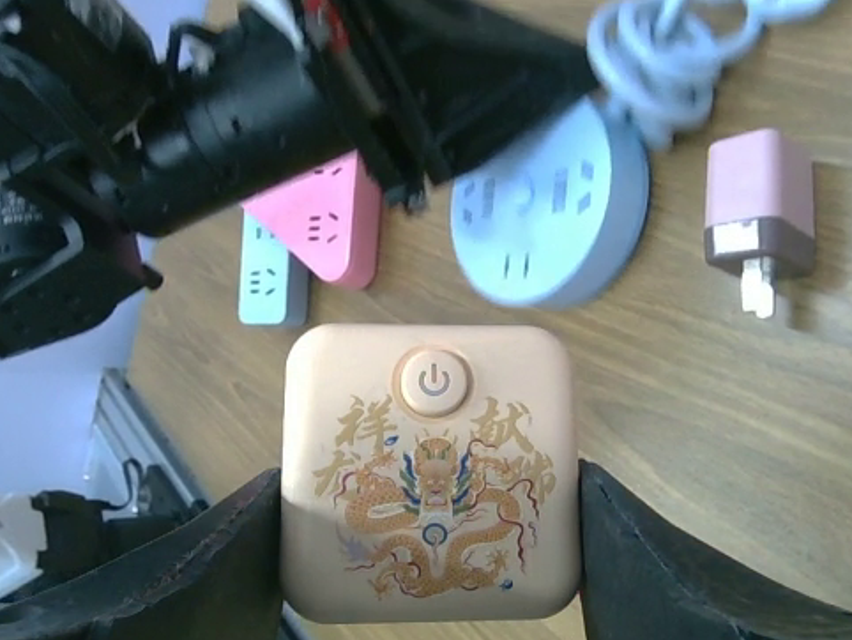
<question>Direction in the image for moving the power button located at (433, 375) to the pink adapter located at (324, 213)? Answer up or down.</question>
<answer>Up</answer>
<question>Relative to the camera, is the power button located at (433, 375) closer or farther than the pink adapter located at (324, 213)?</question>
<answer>Closer</answer>
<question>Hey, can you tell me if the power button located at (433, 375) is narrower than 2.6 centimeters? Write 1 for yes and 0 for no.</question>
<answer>1</answer>
